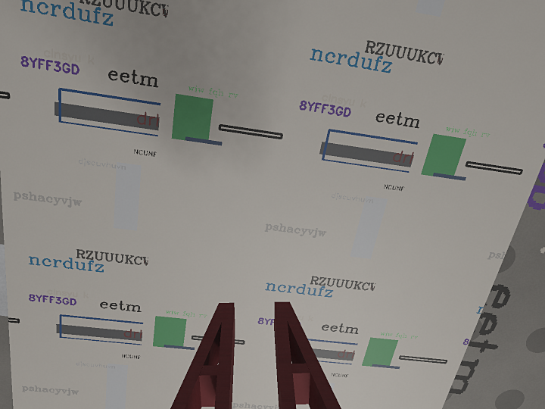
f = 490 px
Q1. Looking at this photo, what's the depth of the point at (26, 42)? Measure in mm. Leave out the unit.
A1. 169

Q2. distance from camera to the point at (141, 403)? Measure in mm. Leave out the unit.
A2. 239

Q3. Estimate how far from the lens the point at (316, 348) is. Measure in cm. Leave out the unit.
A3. 23.1

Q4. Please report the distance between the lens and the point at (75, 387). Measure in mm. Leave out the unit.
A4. 232

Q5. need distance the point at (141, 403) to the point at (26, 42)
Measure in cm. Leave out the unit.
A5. 16.8

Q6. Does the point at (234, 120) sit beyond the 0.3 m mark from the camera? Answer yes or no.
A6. no

